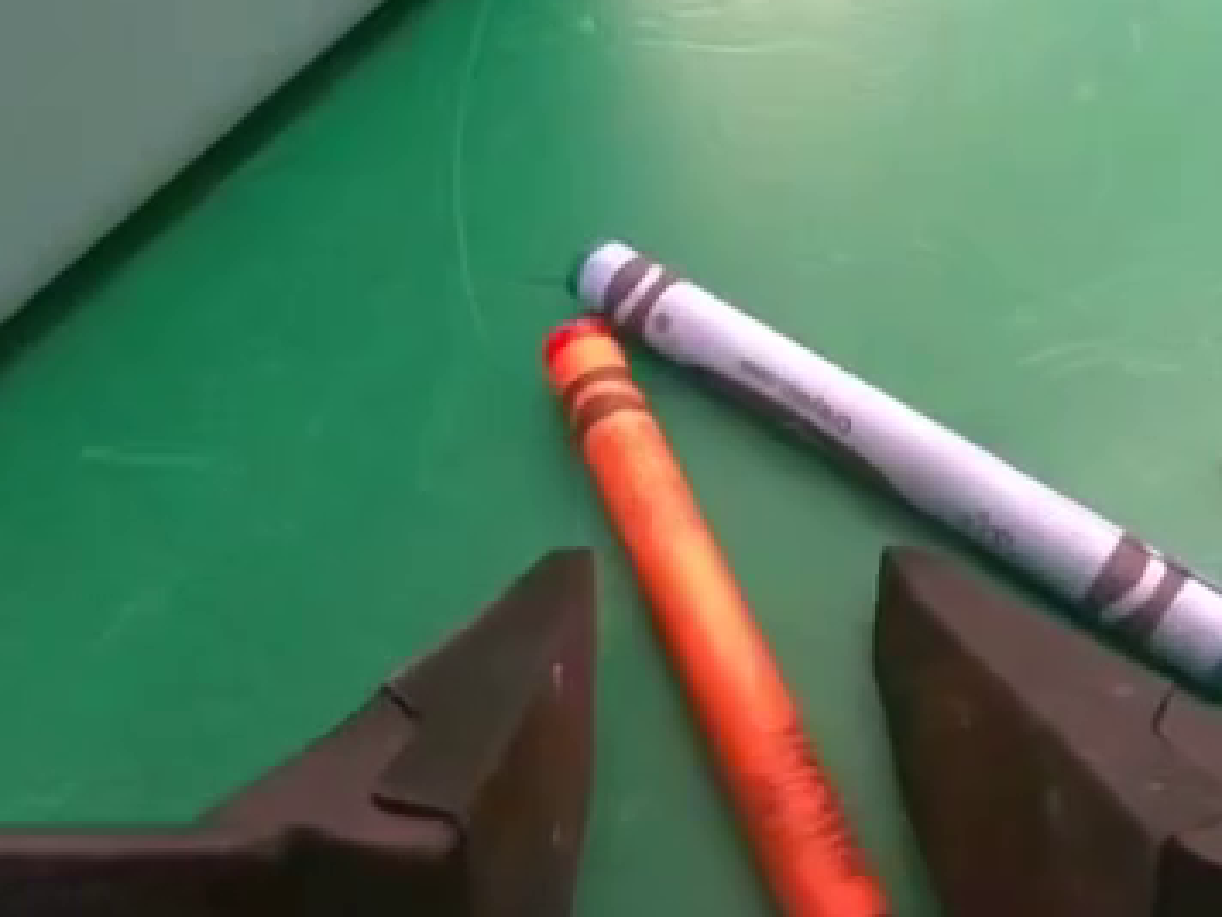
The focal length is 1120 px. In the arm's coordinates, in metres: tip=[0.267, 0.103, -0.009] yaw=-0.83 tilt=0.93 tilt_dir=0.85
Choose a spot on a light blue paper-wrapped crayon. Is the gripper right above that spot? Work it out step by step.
Light blue paper-wrapped crayon: pixel (959, 482)
Going straight down, the gripper lands at: (744, 598)
Offset right in the image ≈ 0.021 m
Offset up in the image ≈ 0.008 m
Image right, in the arm's axes = (cos(yaw), sin(yaw)) = (cos(-0.83), sin(-0.83)) = (0.675, -0.738)
Image up, in the arm's axes = (-sin(yaw), cos(yaw)) = (0.738, 0.675)
Move = offset right · image right + offset up · image up = 0.021 · (0.675, -0.738) + 0.008 · (0.738, 0.675) = (0.020, -0.010) m
Target = tip + move = (0.267, 0.103) + (0.020, -0.010) = (0.287, 0.093) m
Distance to move = √(0.020² + (-0.010)²) = 0.022 m
Lined up (within 0.02 m)? 0.022 ≥ 0.02, so no
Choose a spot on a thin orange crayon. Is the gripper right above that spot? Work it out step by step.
Thin orange crayon: pixel (719, 654)
Going straight down, the gripper lands at: (744, 598)
Offset right in the image ≈ -0.003 m
Offset up in the image ≈ -0.007 m
Image right, in the arm's axes = (cos(yaw), sin(yaw)) = (cos(-0.83), sin(-0.83)) = (0.675, -0.738)
Image up, in the arm's axes = (-sin(yaw), cos(yaw)) = (0.738, 0.675)
Move = offset right · image right + offset up · image up = -0.003 · (0.675, -0.738) + (-0.007) · (0.738, 0.675) = (-0.007, -0.003) m
Target = tip + move = (0.267, 0.103) + (-0.007, -0.003) = (0.260, 0.100) m
Distance to move = √((-0.007)² + (-0.003)²) = 0.008 m
Lined up (within 0.02 m)? 0.008 < 0.02, so yes
